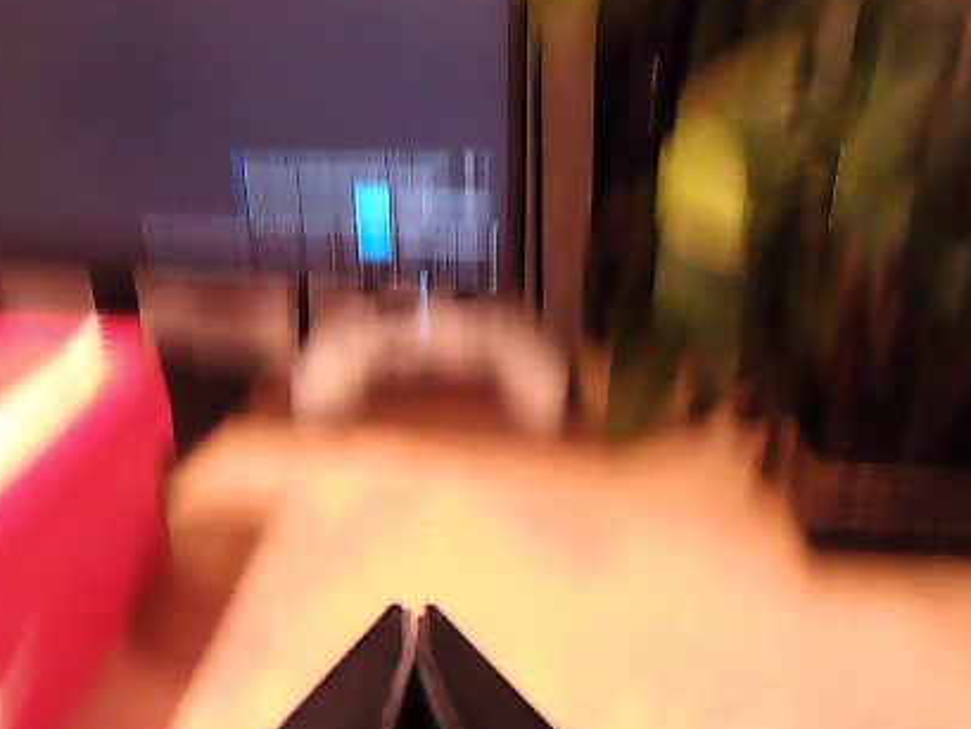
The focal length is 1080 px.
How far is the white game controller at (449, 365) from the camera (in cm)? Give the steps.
Actual size ≈ 15.1 cm
Edges: (301, 355), (569, 374)
Apparent size = sqrt((569 - 301)^2 + (374 - 355)^2) = 269 px
Depth = focal length * actual size / apparent size = 1080 * 15.1 / 269 = 60.6 cm
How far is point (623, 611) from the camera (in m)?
0.441
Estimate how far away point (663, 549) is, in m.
0.478
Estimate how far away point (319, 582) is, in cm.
47.3
